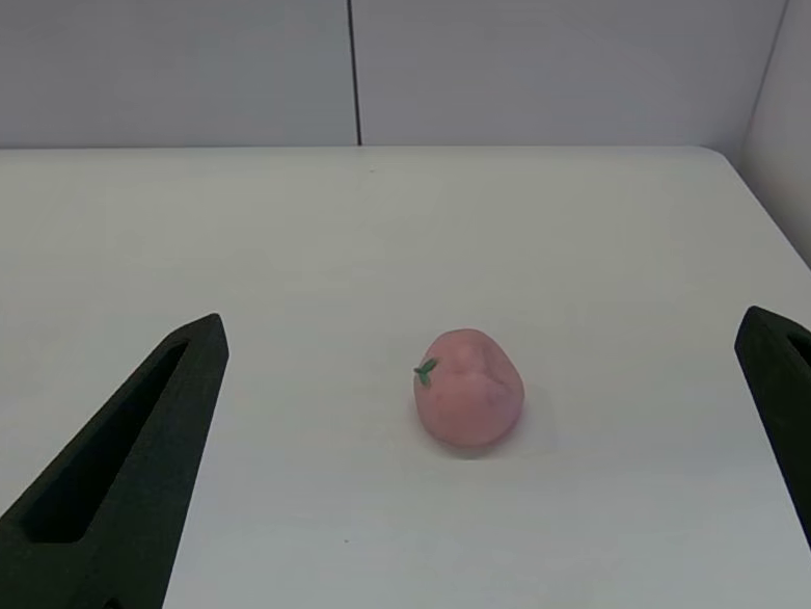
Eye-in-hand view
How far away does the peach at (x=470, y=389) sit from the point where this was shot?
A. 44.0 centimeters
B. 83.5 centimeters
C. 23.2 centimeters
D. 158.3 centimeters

A

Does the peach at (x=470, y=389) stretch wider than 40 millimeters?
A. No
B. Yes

B

